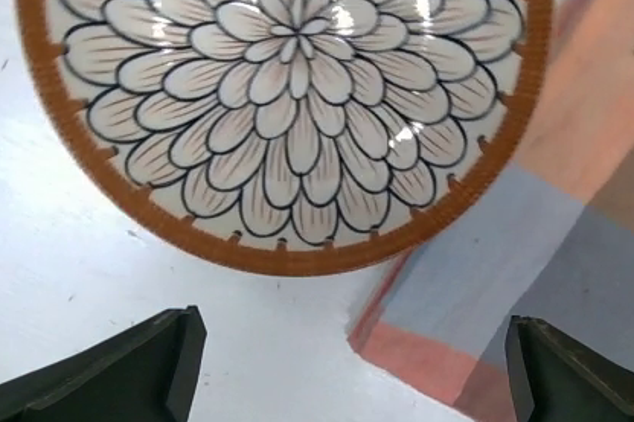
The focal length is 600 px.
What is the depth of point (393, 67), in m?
0.266
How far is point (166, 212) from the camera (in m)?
0.257
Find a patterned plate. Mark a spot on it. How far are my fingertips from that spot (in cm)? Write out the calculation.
Where the fingertips would meet: pixel (350, 327), depth ≈ 14.9 cm
Patterned plate: pixel (291, 58), depth ≈ 26.1 cm
Forward = object depth - fingertip depth = 26.1 - 14.9 = 11.2 cm
Right of the fingertips ≈ -3.0 cm
Down from the fingertips ≈ -10.4 cm
Distance = √(forward² + right² + down²) = √(11.2² + (-3.0)² + (-10.4)²) = 15.6 cm
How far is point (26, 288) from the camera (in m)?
0.298
